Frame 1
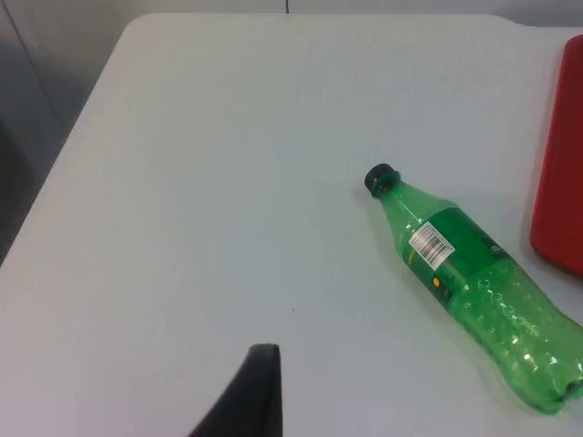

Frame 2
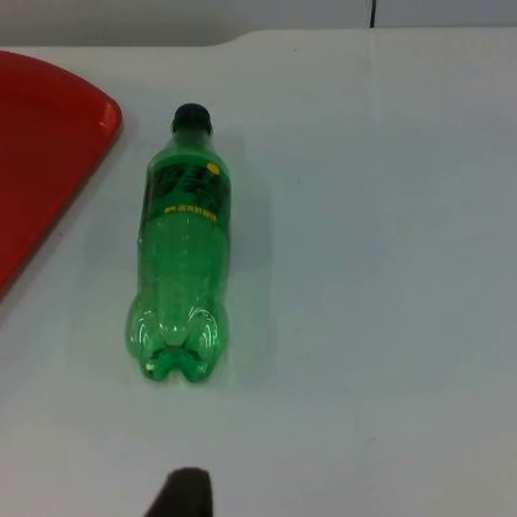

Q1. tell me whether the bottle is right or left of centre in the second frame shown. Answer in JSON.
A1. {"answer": "left"}

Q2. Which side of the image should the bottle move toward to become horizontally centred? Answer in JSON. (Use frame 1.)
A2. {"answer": "left"}

